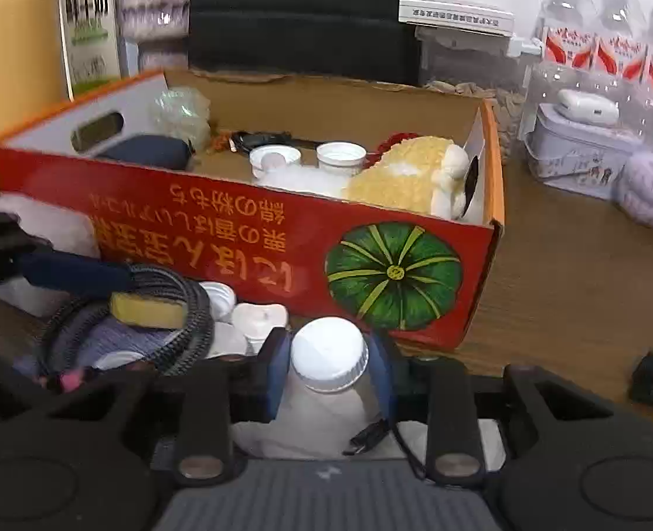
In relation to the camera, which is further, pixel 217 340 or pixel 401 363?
pixel 217 340

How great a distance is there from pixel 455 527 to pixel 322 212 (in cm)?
13.9

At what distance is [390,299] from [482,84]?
270 mm

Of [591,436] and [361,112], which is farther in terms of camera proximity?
[361,112]

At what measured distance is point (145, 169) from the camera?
18.8cm

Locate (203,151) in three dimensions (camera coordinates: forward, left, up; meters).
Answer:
(0.372, 0.111, 0.101)

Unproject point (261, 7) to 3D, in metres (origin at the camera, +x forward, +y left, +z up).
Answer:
(0.393, 0.069, 0.265)

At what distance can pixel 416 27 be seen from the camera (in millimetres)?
339

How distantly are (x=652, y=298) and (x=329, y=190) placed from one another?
0.22m

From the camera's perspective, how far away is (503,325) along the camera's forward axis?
212 mm

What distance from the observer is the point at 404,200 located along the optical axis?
202 millimetres

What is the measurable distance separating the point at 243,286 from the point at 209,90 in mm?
269

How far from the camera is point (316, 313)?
8.13 inches

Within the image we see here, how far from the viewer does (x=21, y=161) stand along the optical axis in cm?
21.7

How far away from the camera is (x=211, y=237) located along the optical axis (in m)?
0.20

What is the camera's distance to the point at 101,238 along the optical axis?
0.23 m

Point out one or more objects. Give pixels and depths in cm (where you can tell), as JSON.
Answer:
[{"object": "small white bottle", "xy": [330, 357], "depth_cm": 14.4}, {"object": "black braided cable", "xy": [193, 308]}, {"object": "red cardboard box", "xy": [239, 216], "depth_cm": 18.7}, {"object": "tin", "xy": [579, 151], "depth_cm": 33.2}, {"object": "milk carton", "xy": [89, 16], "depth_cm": 41.7}]

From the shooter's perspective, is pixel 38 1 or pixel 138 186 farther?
pixel 38 1
